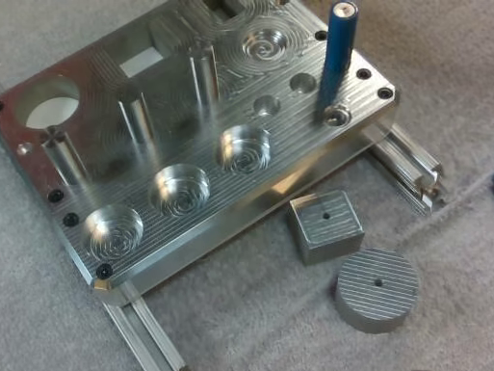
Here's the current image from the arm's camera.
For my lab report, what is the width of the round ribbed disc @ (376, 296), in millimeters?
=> 49 mm
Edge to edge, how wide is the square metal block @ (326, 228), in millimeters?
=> 44 mm
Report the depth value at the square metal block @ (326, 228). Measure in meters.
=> 0.393 m
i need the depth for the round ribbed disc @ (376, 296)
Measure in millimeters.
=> 370 mm
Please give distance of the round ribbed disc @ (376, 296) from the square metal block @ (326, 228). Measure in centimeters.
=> 5.5 cm
